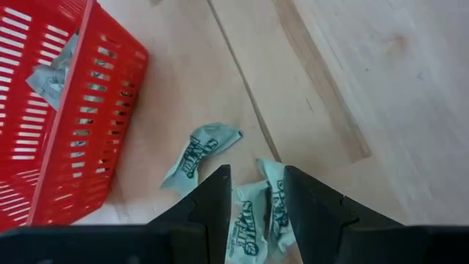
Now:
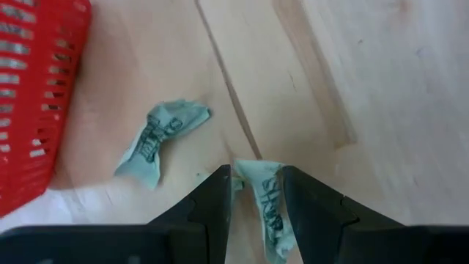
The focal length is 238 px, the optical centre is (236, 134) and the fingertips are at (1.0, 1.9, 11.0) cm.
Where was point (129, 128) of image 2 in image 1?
[174, 150]
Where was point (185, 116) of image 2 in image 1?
[221, 136]
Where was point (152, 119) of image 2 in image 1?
[194, 139]
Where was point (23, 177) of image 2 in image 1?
[89, 189]
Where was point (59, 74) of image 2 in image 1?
[122, 107]
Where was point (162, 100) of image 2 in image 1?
[202, 124]
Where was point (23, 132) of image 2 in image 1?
[93, 152]
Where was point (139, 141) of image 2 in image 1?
[182, 158]
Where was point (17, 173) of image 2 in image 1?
[85, 186]
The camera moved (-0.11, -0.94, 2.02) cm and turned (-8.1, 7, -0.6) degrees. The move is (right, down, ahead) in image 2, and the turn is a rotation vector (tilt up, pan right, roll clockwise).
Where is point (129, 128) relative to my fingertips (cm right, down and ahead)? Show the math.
Match in image 1: (174, 150)
Lens distortion: small
With the camera's turn undone = (174, 150) rotated by (8.1, -7, 0.6) degrees = (142, 115)
Disparity in x = 142 − 129 = 13 px
Pixels from centre = 142 − 236 = -94 px
Depth = (focal length × move right − pixels from centre × move ahead) ÷ disparity = (238 × (-0.11) − (-94) × 2.02) ÷ 13 = (-26.18 − (-189.88)) ÷ 13 = 163.7 ÷ 13 = 12.6 cm
Right of the camera = (x − centre x) × depth ÷ focal length = (129 − 236) × 12.6 ÷ 238 = -5.7 cm
Down from the camera = (y − centre y) × depth ÷ focal length = (128 − 134) × 12.6 ÷ 238 = -0.3 cm
Offset = (right, down, depth) − fingertips = (-5.7, -0.3, 12.6) − (1.0, 1.9, 11.0) = (-6.7, -2.2, 1.6) cm
Between the fingers? no
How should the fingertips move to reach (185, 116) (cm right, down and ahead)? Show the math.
Match in image 1: (221, 136)
Lens distortion: small
With the camera's turn undone = (221, 136) rotated by (8.1, -7, 0.6) degrees = (191, 102)
Disparity in y = 102 − 116 = -14 px
Pixels from centre = 102 − 134 = -32 px
Depth = (focal length × move down − pixels from centre × move ahead) ÷ disparity = (238 × (-0.94) − (-32) × 2.02) ÷ (-14) = (-223.72 − (-64.64)) ÷ (-14) = -159.08 ÷ (-14) = 11.4 cm
Right of the camera = (x − centre x) × depth ÷ focal length = (185 − 236) × 11.4 ÷ 238 = -2.4 cm
Down from the camera = (y − centre y) × depth ÷ focal length = (116 − 134) × 11.4 ÷ 238 = -0.9 cm
Offset = (right, down, depth) − fingertips = (-2.4, -0.9, 11.4) − (1.0, 1.9, 11.0) = (-3.4, -2.8, 0.4) cm
Between the fingers? no
